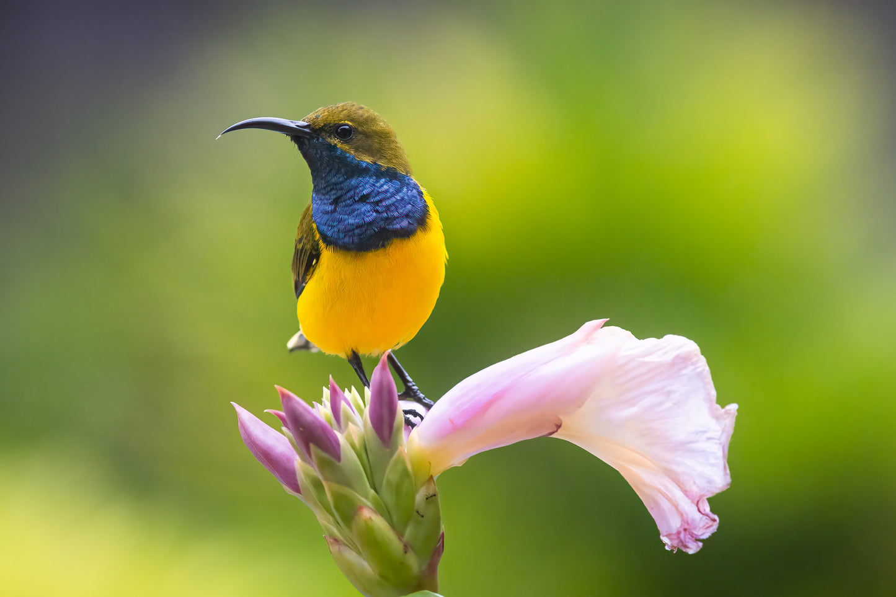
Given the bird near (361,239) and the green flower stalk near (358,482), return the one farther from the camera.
bird
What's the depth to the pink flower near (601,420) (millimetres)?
190
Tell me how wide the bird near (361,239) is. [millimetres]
34
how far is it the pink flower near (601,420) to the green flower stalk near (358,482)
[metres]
0.044
